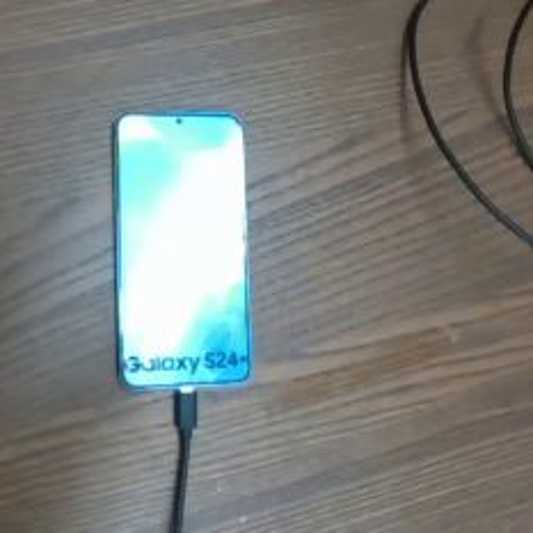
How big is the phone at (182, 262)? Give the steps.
Actual size ≈ 15.7 cm
Edges: (179, 112), (185, 384)
Size in pixels = √((185 - 179)² + (384 - 112)²) = 272 px
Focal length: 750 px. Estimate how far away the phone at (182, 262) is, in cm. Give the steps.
Depth = focal length × actual size / size in pixels = 750 × 15.7 / 272 = 43.3 cm
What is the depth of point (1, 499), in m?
0.403
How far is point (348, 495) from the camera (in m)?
0.442
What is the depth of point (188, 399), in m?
0.424
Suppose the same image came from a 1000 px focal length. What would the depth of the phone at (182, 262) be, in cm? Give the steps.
Depth = focal length × actual size / size in pixels = 1000 × 15.7 / 272 = 57.7 cm
